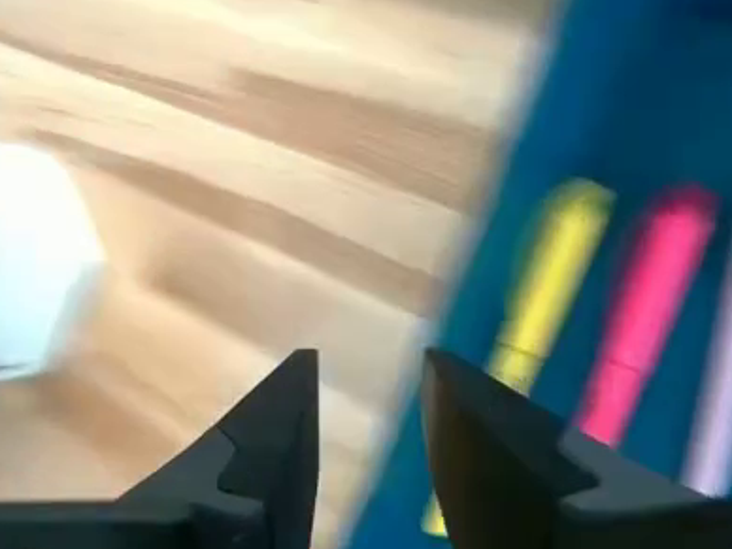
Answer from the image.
### Depth to point 95,17, please. Answer in mm.
311

### Depth to point 182,408, please. Answer in mm.
282

### Depth to point 408,10, please. Answer in mm.
256

### Depth to point 291,83, please. Answer in mm.
272

### Depth to point 489,234, please. Answer in mm.
222

### Depth to point 491,6, please. Answer in mm.
244

### From this vantage point, how far off is point 238,385, in mm?
273

